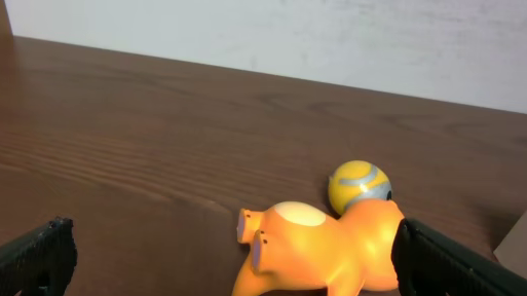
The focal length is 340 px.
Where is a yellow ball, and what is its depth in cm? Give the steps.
Pixel: (358, 180)
Edge pixels: (328, 193), (385, 175)
Apparent size = √((385 - 328)² + (193 - 175)²) = 60 px
Real size ≈ 5.4 cm
Distance from the camera = focal length × real size / apparent size = 340 × 5.4 / 60 = 30.6 cm
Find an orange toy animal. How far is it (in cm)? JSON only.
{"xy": [314, 252], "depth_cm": 22.0}
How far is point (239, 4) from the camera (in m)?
0.552
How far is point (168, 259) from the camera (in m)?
0.276
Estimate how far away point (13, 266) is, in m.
0.073
